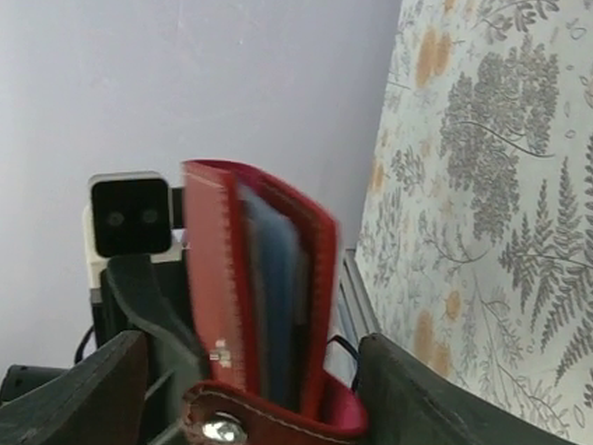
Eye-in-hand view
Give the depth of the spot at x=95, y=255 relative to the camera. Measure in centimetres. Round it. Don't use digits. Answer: thirty-one centimetres
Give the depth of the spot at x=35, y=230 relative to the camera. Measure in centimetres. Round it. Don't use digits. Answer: sixty-nine centimetres
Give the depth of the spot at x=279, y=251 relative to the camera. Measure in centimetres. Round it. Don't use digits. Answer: fourteen centimetres
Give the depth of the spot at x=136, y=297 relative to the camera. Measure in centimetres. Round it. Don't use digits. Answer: twenty-six centimetres
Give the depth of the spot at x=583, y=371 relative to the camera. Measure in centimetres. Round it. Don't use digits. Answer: twenty-three centimetres
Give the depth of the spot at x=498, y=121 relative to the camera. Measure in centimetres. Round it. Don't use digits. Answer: thirty-four centimetres
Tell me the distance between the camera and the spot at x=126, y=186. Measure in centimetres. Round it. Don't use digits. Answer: thirty-one centimetres
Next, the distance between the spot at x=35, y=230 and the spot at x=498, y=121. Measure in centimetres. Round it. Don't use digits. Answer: fifty-five centimetres
